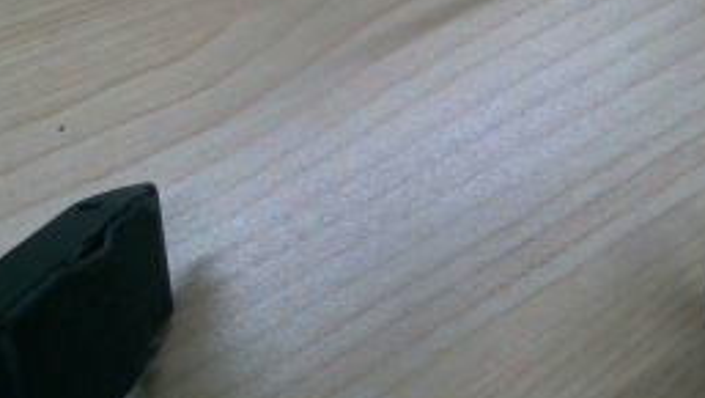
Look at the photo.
Measured from the camera, the point at (478, 251) is 10.3 centimetres away.
Measured from the camera, the point at (31, 135) is 11.7 centimetres away.
Measured from the camera, the point at (294, 303) is 10.1 centimetres away.
Measured from the camera, the point at (541, 234) is 10.4 centimetres away.
Measured from the camera, the point at (618, 111) is 11.4 centimetres away.
Measured from the camera, the point at (83, 349) is 7.0 centimetres away.
